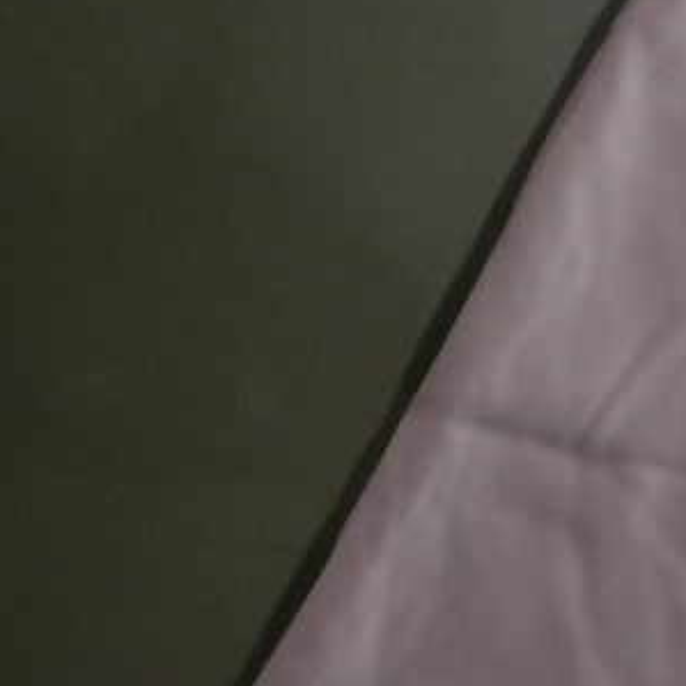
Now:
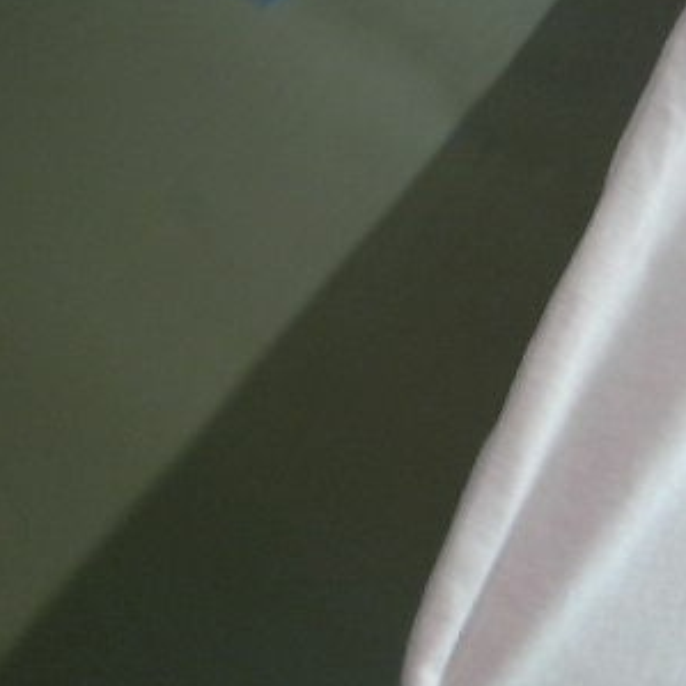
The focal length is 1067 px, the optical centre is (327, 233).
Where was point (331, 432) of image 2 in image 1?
out of view
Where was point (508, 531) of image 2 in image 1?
out of view
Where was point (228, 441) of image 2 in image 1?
out of view
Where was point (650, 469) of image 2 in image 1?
out of view
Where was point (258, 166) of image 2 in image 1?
out of view
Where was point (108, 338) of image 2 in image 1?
out of view
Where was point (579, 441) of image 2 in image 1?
out of view
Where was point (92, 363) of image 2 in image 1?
out of view
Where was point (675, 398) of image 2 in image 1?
out of view
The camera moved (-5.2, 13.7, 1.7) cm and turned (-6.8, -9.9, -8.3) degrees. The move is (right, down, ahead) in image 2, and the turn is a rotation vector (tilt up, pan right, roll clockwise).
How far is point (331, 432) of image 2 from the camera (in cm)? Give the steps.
In image 1: out of view, so can't triangulate
Estimated depth: about 20.5 cm
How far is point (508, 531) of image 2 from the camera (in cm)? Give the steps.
In image 1: out of view, so can't triangulate
Estimated depth: about 20.2 cm
